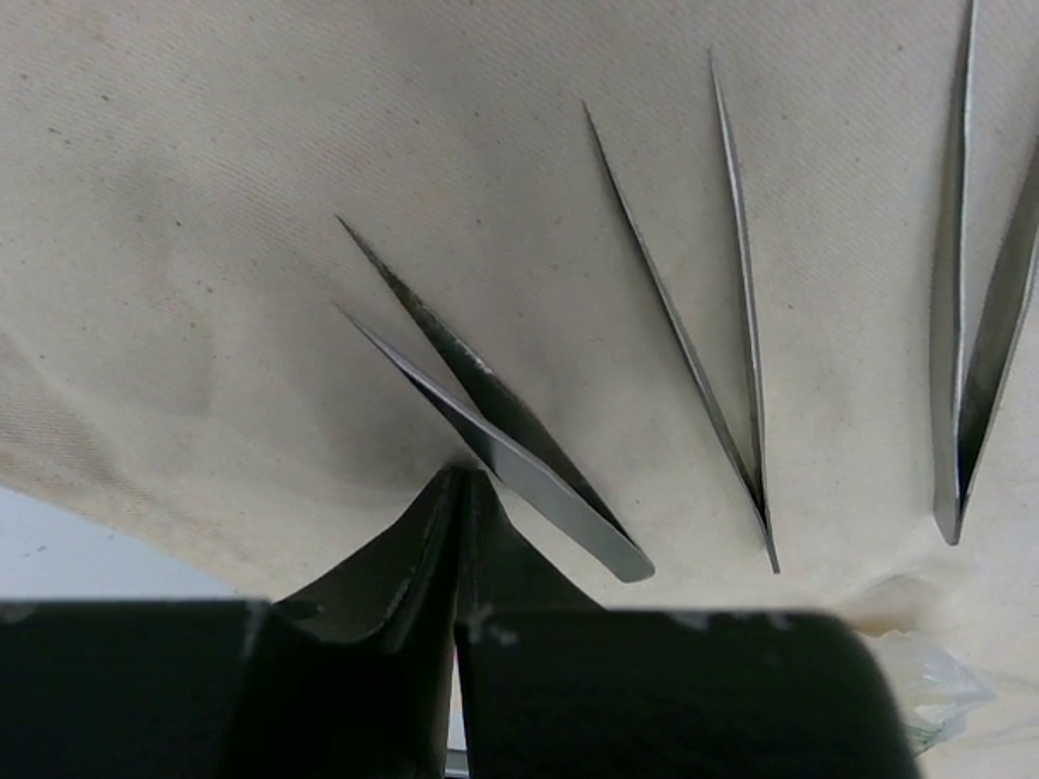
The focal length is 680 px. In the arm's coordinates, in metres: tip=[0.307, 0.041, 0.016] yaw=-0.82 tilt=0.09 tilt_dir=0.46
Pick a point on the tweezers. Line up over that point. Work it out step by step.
Tweezers: at (964, 391)
Spot straight below the gripper: (465, 480)
Error right in the picture ≈ 0.097 m
Error up in the picture ≈ 0.029 m
Picture right, in the arm's axes = (cos(yaw), sin(yaw)) = (cos(-0.82), sin(-0.82)) = (0.682, -0.731)
Picture up, in the arm's axes = (-sin(yaw), cos(yaw)) = (0.731, 0.682)
Move = error right · picture right + error up · picture up = 0.097 · (0.682, -0.731) + 0.029 · (0.731, 0.682) = (0.087, -0.051) m
Target = tip + move = (0.307, 0.041) + (0.087, -0.051) = (0.394, -0.010) m
Distance to move = √(0.087² + (-0.051)²) = 0.101 m
Lined up before moving (within 0.02 m)? 0.101 ≥ 0.02, so no
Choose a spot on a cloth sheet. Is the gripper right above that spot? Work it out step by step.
Cloth sheet: at (158, 142)
Spot straight below the gripper: (465, 480)
Error right in the picture ≈ -0.039 m
Error up in the picture ≈ 0.080 m
Picture right, in the arm's axes = (cos(yaw), sin(yaw)) = (cos(-0.82), sin(-0.82)) = (0.682, -0.731)
Picture up, in the arm's axes = (-sin(yaw), cos(yaw)) = (0.731, 0.682)
Move = error right · picture right + error up · picture up = -0.039 · (0.682, -0.731) + 0.080 · (0.731, 0.682) = (0.032, 0.083) m
Target = tip + move = (0.307, 0.041) + (0.032, 0.083) = (0.339, 0.124) m
Distance to move = √(0.032² + 0.083²) = 0.089 m
Lined up (within 0.02 m)? 0.089 ≥ 0.02, so no
